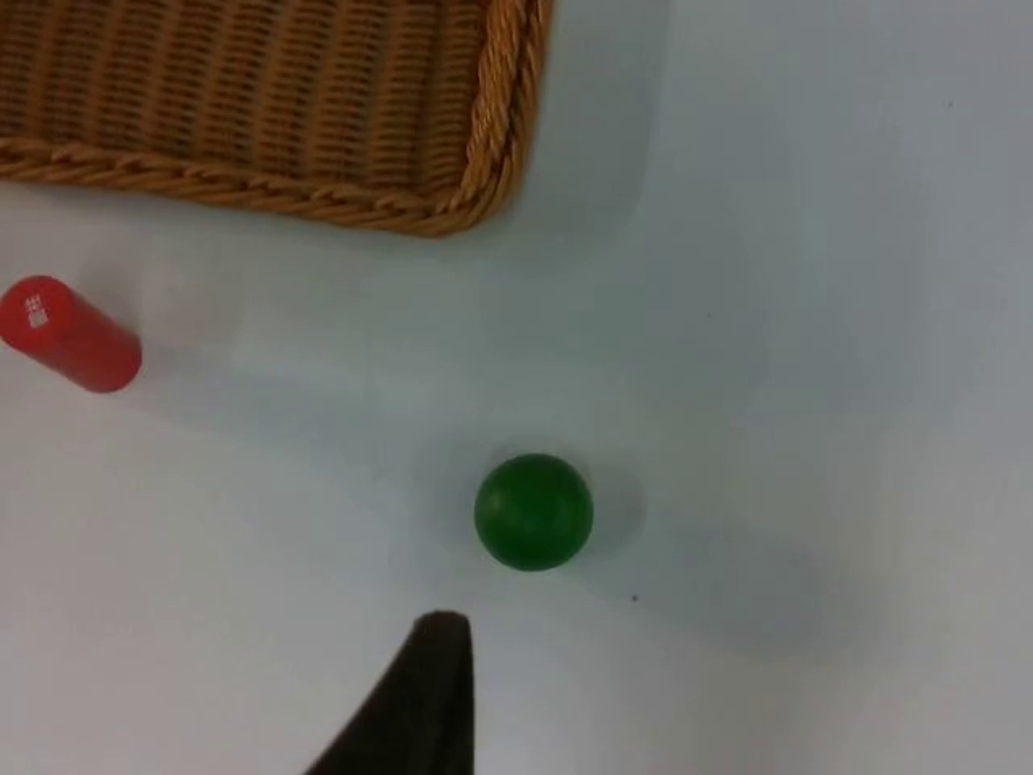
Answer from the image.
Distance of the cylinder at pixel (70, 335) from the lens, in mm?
358 millimeters
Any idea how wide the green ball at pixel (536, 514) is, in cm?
4.4 centimeters
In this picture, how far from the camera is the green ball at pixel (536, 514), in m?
0.350 meters
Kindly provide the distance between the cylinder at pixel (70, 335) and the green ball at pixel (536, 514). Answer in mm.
180 millimeters
